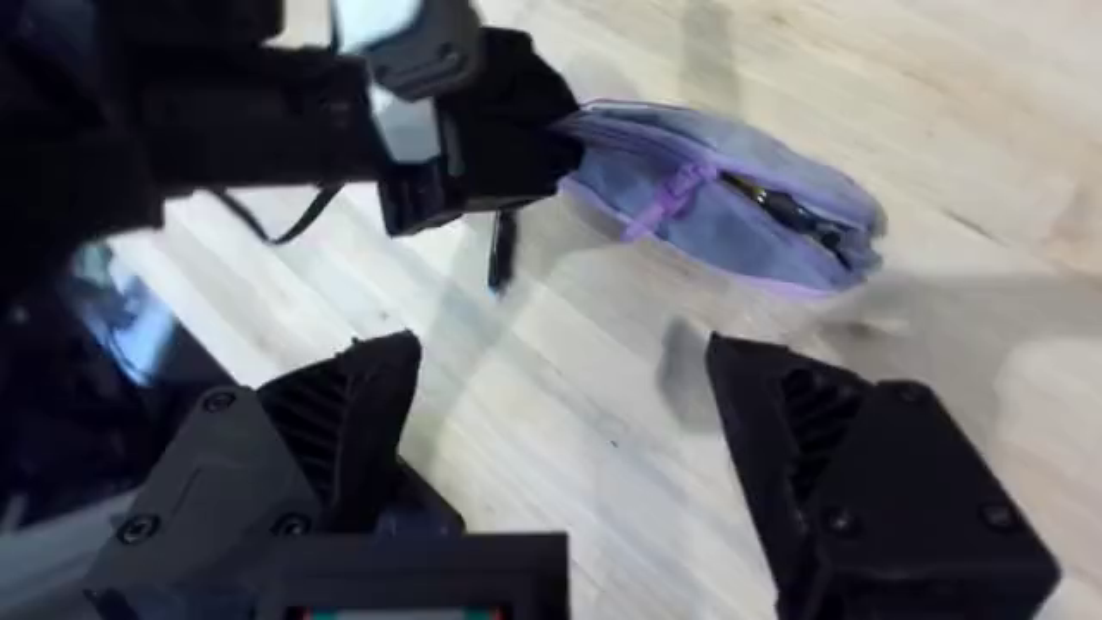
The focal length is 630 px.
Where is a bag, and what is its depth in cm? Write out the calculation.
Pixel: (701, 183)
Edge pixels: (586, 149), (869, 243)
Size in pixels = √((869 - 586)² + (243 - 149)²) = 298 px
Real size ≈ 17.0 cm
Distance from the camera = focal length · real size / size in pixels = 630 · 17.0 / 298 = 35.9 cm
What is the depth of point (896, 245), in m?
0.38
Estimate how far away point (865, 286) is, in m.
0.39
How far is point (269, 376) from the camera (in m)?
0.61
